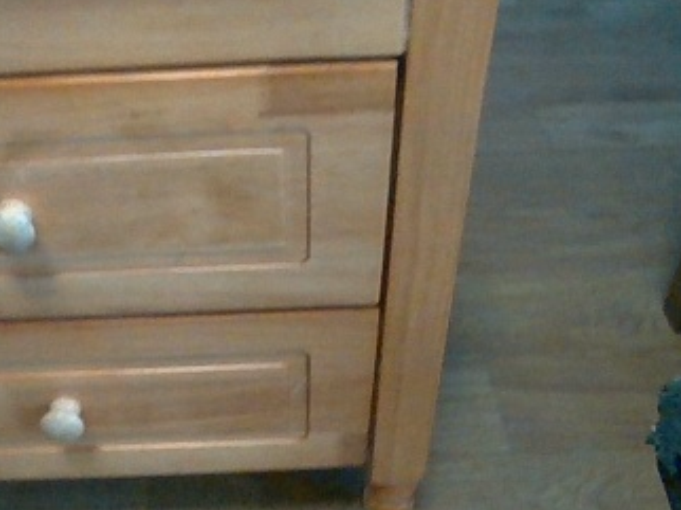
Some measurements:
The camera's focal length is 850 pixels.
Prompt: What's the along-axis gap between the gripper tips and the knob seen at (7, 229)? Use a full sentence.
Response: The gripper's remaining advance to be level with the knob seen at (7, 229) is 279 millimeters.

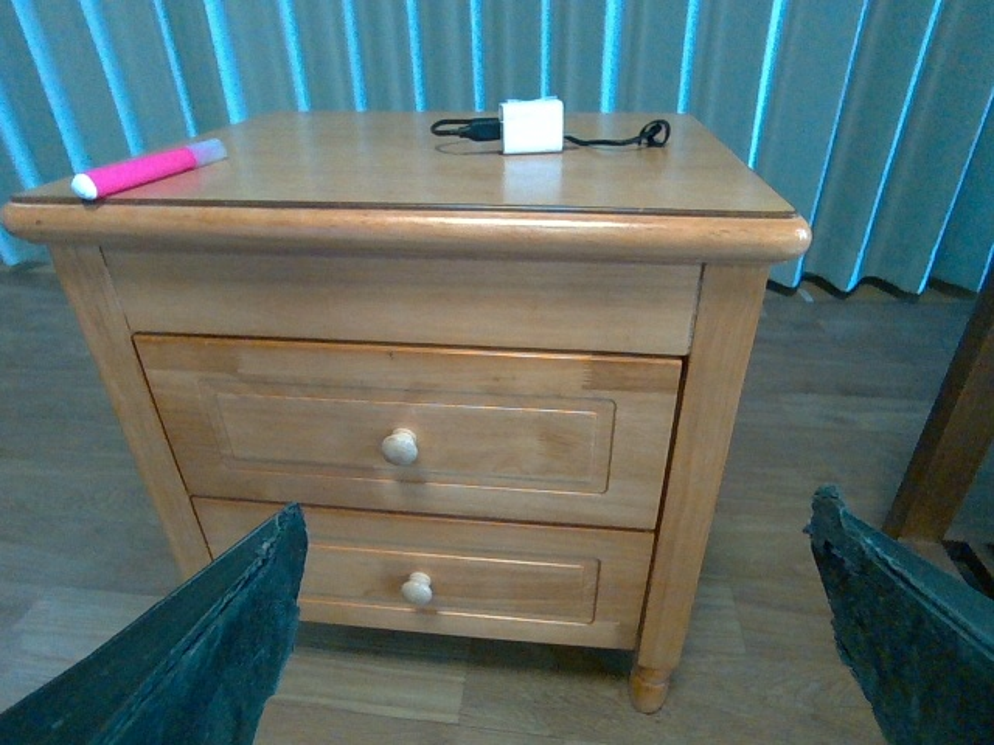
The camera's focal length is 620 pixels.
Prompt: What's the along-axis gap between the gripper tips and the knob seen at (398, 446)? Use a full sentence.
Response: The gripper's remaining advance to be level with the knob seen at (398, 446) is 272 millimeters.

